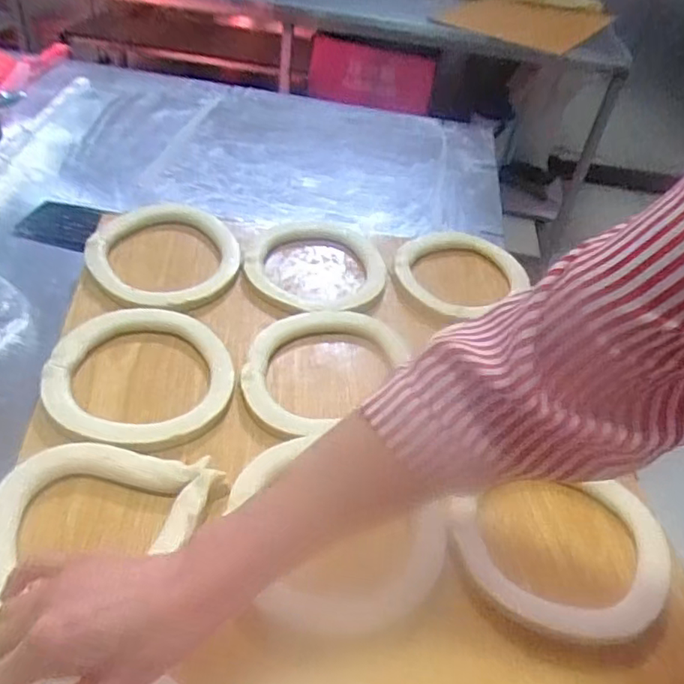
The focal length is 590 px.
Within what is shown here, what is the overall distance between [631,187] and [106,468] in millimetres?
2435

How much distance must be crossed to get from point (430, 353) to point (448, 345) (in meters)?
0.012

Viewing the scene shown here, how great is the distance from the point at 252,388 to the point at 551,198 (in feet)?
6.552

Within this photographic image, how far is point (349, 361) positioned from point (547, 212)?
189.4 cm

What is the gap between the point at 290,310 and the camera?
26.00 inches

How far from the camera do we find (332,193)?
91.4 cm

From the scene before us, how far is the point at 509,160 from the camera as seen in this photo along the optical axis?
222.4cm

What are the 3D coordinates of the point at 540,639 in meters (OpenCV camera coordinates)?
(0.143, 0.215, 0.424)

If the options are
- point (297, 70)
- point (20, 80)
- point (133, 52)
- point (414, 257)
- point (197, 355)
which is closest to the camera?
point (197, 355)

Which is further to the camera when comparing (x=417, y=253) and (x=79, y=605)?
(x=417, y=253)

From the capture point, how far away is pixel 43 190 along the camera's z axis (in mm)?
831

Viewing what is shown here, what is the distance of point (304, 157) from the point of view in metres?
1.006

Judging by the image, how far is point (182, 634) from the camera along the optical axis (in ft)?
1.032

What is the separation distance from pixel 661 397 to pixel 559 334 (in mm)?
56

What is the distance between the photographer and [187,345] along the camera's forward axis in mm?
600

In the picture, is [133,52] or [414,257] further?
[133,52]

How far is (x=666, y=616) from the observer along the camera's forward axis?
0.432 meters

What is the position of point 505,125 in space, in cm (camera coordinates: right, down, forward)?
(55.8, -74.1, 201.2)

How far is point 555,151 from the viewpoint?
2478mm

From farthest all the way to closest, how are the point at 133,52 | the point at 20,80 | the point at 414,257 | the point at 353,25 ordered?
1. the point at 133,52
2. the point at 353,25
3. the point at 20,80
4. the point at 414,257

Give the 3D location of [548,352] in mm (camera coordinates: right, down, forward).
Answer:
(101, 5, 289)

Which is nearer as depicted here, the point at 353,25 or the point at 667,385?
the point at 667,385

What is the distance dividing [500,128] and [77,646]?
2046 millimetres
